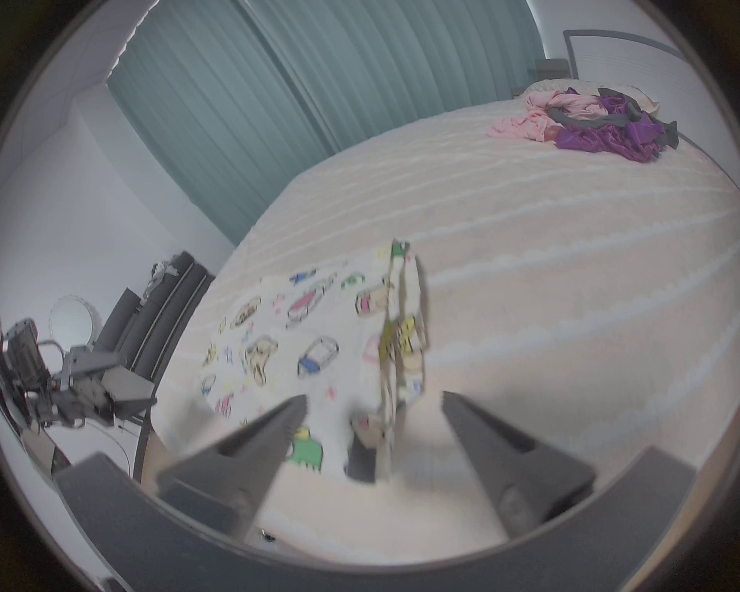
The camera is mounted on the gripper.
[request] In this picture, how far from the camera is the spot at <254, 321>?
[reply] It's 20.1 cm away.
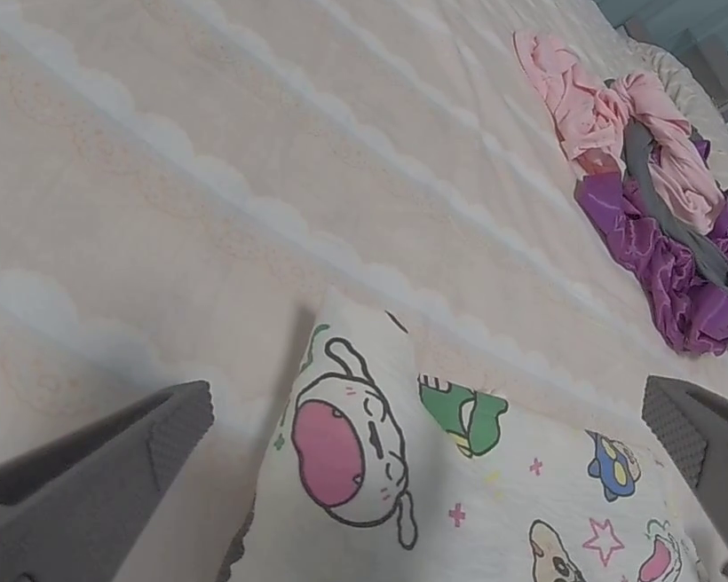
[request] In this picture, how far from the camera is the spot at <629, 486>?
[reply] It's 23.0 cm away.
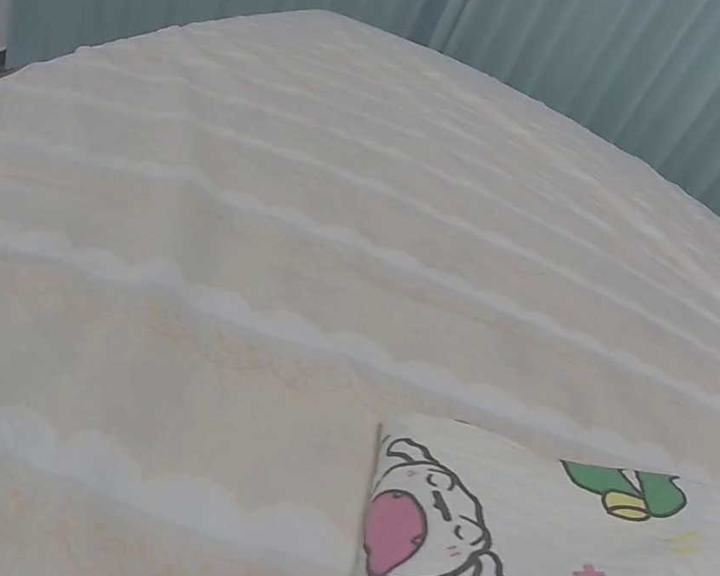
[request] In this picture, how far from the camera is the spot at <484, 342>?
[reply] It's 19.8 cm away.
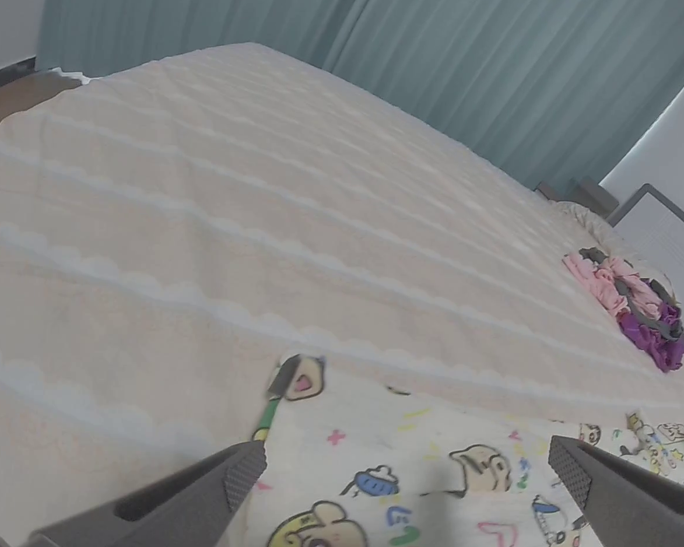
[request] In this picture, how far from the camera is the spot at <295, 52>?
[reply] It's 120.0 cm away.
